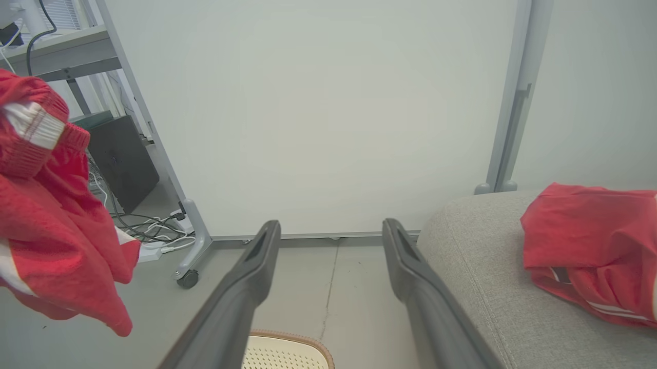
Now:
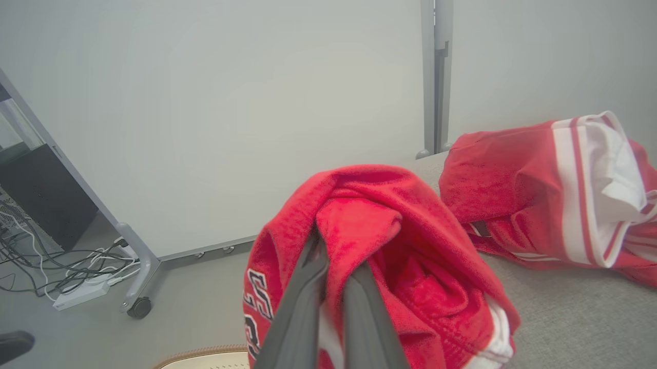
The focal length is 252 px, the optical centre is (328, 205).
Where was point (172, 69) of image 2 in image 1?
[267, 73]
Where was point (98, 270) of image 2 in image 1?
[153, 237]
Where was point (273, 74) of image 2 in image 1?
[355, 90]
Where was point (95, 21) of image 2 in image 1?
[212, 22]
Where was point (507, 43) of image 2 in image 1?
[592, 94]
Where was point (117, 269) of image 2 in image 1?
[170, 239]
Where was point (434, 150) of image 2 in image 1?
[495, 186]
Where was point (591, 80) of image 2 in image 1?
out of view
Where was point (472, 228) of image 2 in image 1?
[552, 273]
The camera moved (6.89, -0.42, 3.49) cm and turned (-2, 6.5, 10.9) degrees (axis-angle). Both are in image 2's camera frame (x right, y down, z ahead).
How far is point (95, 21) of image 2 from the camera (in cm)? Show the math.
Same point in image 1: (212, 22)
Lens distortion: too large to triangulate
Estimated depth ≈ 50.2 cm
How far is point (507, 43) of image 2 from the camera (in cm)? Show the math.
Same point in image 1: (592, 94)
Lens distortion: too large to triangulate
Estimated depth ≈ 60.6 cm
